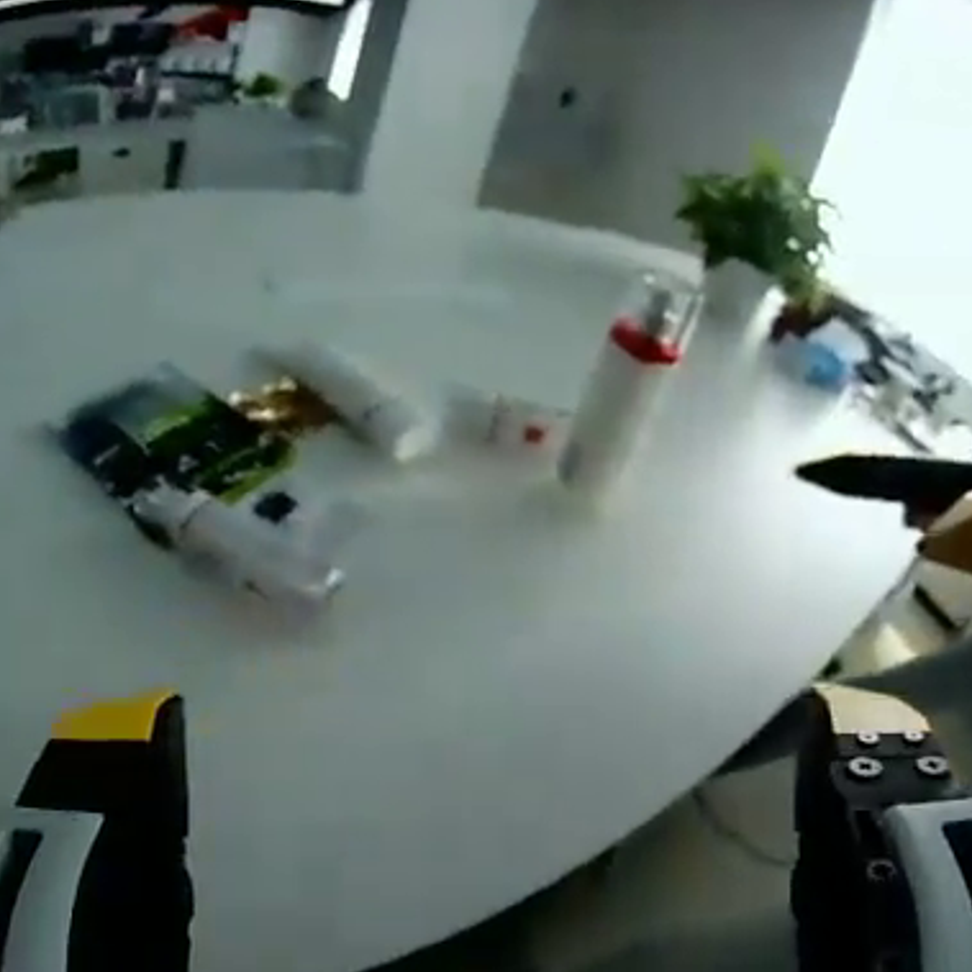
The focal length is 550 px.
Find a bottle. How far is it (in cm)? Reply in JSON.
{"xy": [645, 342], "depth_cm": 30.1}
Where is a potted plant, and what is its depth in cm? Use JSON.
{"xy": [760, 232], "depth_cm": 86.0}
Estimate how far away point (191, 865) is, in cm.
14.2
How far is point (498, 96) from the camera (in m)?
2.464
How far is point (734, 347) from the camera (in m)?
0.843
